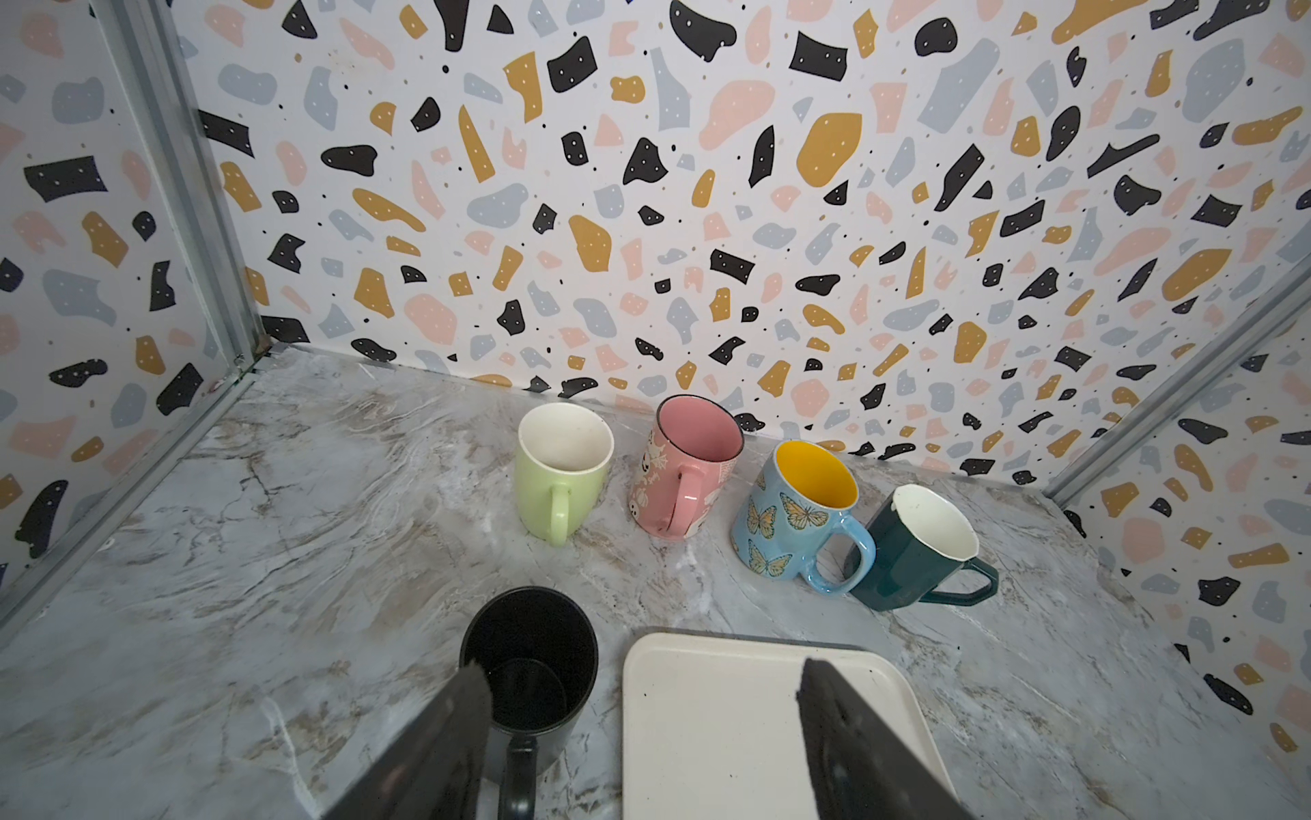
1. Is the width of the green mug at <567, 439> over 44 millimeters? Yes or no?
yes
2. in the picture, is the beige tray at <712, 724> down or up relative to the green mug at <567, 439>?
down
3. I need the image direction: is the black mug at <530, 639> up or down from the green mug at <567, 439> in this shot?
down
